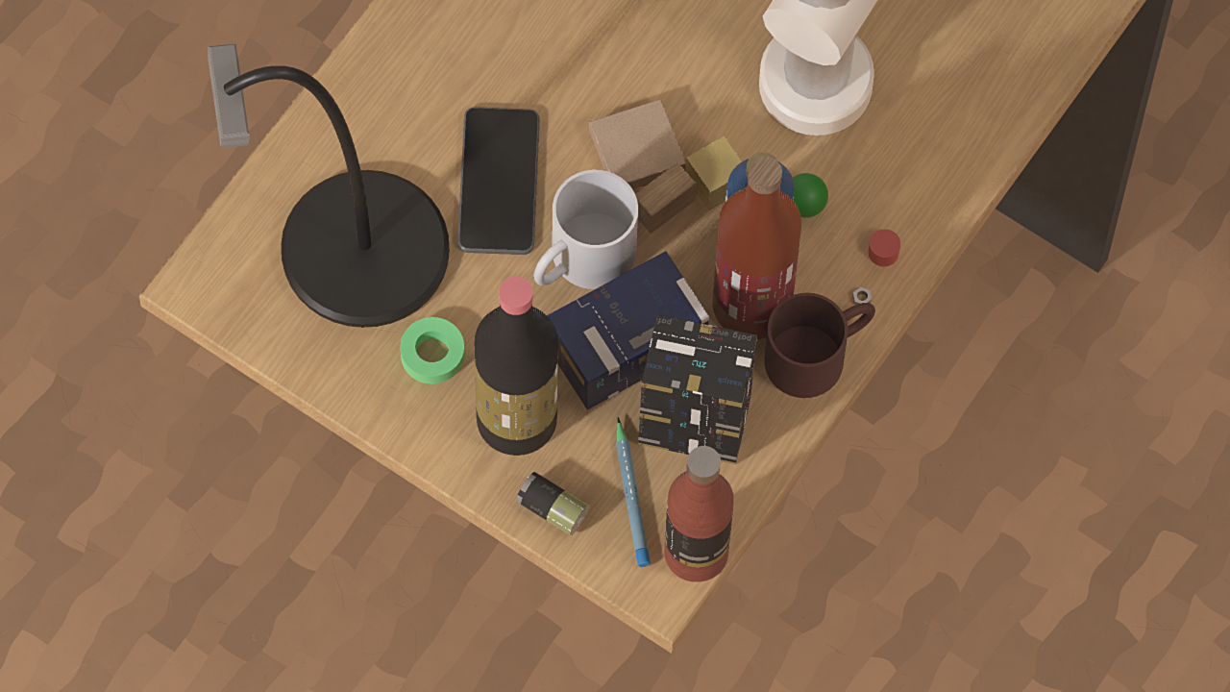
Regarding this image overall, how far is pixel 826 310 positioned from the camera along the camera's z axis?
494.1cm

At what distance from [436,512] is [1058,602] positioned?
678 mm

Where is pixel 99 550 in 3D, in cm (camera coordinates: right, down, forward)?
(-55.6, 22.0, 568.8)

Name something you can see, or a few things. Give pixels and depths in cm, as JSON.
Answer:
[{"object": "cube", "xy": [712, 171], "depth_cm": 500.8}, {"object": "cylinder", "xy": [884, 247], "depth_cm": 500.3}]

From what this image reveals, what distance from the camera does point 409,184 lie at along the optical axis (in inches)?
197.91

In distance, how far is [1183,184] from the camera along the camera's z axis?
19.271ft

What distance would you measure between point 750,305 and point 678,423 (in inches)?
5.27

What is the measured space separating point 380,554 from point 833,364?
3.036 ft

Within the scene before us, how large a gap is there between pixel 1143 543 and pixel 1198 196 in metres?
0.42

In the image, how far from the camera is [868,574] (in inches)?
224.05

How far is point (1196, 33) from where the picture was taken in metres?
5.95

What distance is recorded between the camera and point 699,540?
479.2 cm

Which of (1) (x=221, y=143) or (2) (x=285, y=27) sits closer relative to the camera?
(1) (x=221, y=143)

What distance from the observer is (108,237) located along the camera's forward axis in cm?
583.0

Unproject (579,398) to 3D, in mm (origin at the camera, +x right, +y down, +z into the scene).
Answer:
(-33, 49, 4961)

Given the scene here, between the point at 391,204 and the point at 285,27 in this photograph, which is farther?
the point at 285,27

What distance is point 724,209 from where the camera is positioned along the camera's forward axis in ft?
15.84

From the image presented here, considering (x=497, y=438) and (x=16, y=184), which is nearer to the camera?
(x=497, y=438)
